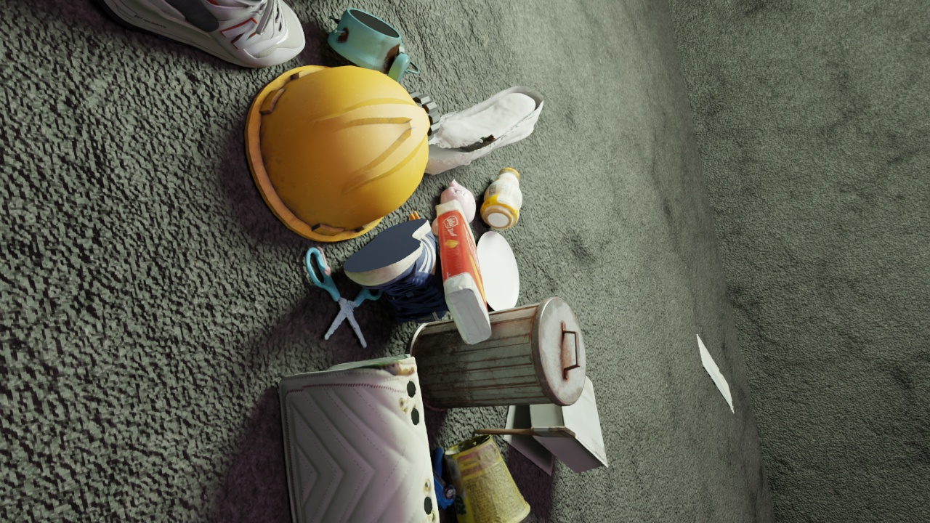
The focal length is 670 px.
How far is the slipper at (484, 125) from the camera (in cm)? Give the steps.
Opposite edges: (429, 150), (544, 103)
Actual size parallel to the image plane ≈ 18.5 cm
Apparent size = sqrt((544 - 429)^2 + (150 - 103)^2) = 124 px
Distance = focal length * actual size / apparent size = 670 * 18.5 / 124 = 100.0 cm
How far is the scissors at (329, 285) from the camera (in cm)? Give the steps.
Opposite edges: (310, 247), (365, 348)
Actual size parallel to the image plane ≈ 13.3 cm
Apparent size = sqrt((365 - 310)^2 + (348 - 247)^2) = 115 px
Distance = focal length * actual size / apparent size = 670 * 13.3 / 115 = 77.5 cm
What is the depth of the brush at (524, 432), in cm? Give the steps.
Opposite edges: (474, 430), (574, 432)
Actual size parallel to the image plane ≈ 13.8 cm
Apparent size = sqrt((574 - 474)^2 + (432 - 430)^2) = 100 px
Distance = focal length * actual size / apparent size = 670 * 13.8 / 100 = 92.5 cm
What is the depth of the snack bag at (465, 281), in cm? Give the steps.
Opposite edges: (446, 202), (473, 345)
Actual size parallel to the image plane ≈ 18.0 cm
Apparent size = sqrt((473 - 446)^2 + (345 - 202)^2) = 146 px
Distance = focal length * actual size / apparent size = 670 * 18.0 / 146 = 82.6 cm
